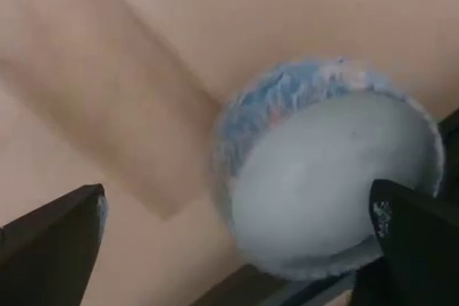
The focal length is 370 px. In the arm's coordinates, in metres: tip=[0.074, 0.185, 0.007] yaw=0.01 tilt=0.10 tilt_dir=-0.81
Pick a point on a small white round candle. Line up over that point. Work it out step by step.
Small white round candle: pixel (330, 171)
Spot straight below the gripper: (242, 193)
Gap right in the picture ≈ 0.022 m
Gap up in the picture ≈ 0.012 m
Picture right, in the arm's axes = (cos(yaw), sin(yaw)) = (cos(0.01), sin(0.01)) = (1.000, 0.010)
Picture up, in the arm's axes = (-sin(yaw), cos(yaw)) = (-0.010, 1.000)
Move = gap right × picture right + gap up × picture up = 0.022 × (1.000, 0.010) + 0.012 × (-0.010, 1.000) = (0.022, 0.012) m
Goal = tip + move = (0.074, 0.185) + (0.022, 0.012) = (0.096, 0.197) m
Distance to move = √(0.022² + 0.012²) = 0.025 m
Lined up before moving (within 0.02 m)? 0.025 ≥ 0.02, so no
